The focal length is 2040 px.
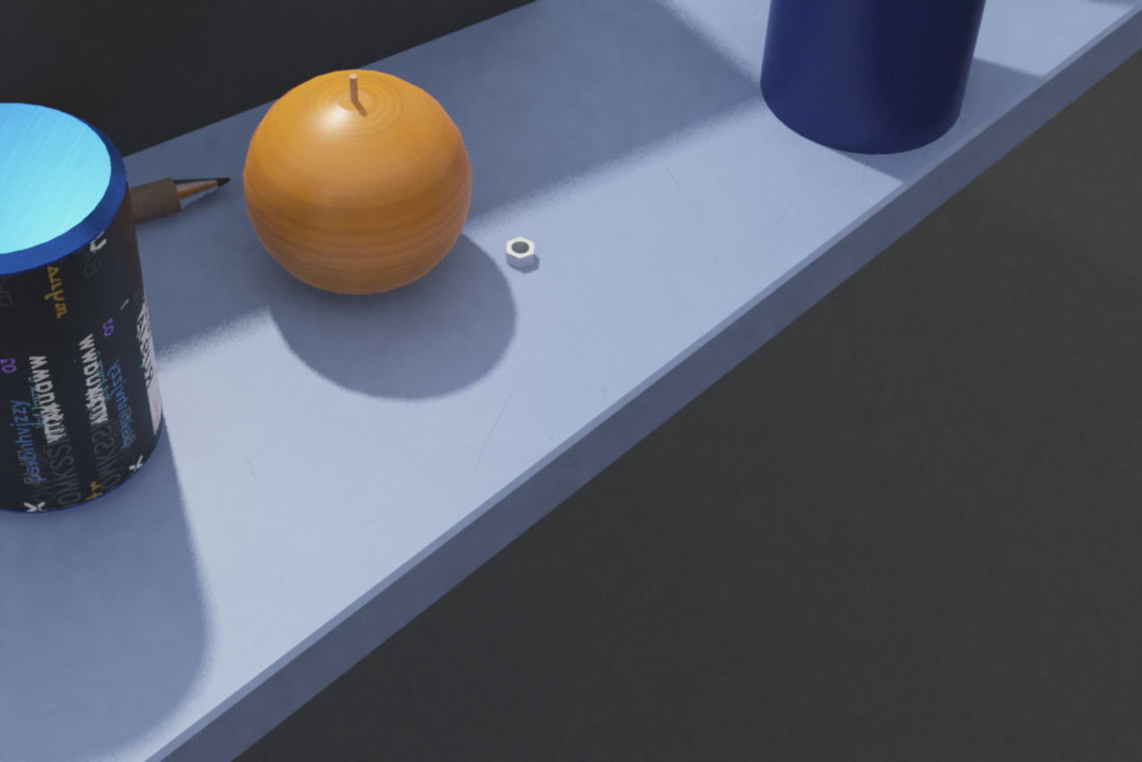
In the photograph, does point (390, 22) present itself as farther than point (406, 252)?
Yes

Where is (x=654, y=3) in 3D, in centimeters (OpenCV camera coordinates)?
(3.4, -15.5, 83.8)

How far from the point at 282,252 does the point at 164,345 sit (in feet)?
0.17

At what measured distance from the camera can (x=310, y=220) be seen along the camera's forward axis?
2.189 ft

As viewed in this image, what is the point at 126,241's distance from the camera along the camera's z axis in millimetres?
595

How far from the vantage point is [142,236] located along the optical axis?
730mm

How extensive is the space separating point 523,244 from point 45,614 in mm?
217

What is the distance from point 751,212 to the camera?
0.75 metres

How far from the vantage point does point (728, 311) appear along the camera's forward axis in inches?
28.18

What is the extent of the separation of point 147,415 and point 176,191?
0.12 m

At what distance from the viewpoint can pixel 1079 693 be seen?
1386mm

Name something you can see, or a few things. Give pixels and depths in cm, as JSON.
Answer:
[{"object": "nut", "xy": [520, 247], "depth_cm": 73.1}]

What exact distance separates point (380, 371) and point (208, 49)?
0.15 metres

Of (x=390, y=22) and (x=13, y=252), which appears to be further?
(x=390, y=22)

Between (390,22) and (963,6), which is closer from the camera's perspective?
(963,6)

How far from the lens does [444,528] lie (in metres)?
0.64

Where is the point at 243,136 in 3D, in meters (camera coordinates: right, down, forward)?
(-0.124, -0.092, 0.770)

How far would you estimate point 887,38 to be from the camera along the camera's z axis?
0.74 metres
